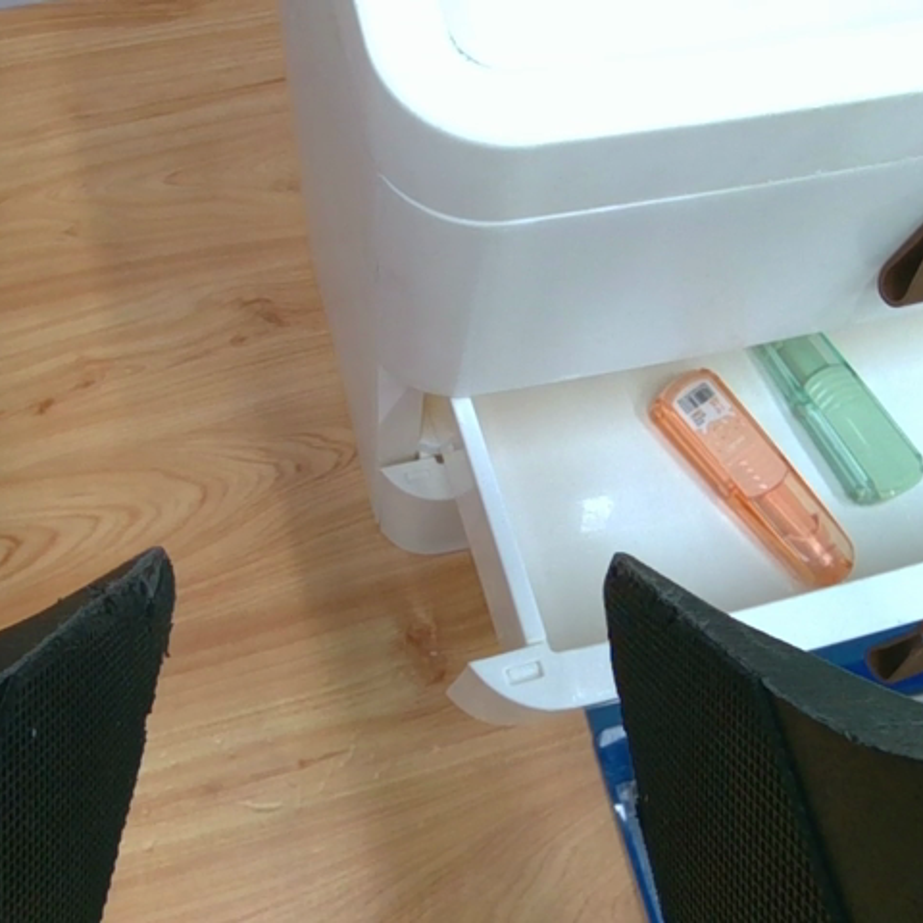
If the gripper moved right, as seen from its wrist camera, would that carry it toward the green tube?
Yes.

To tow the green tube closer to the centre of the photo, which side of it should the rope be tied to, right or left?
Left.

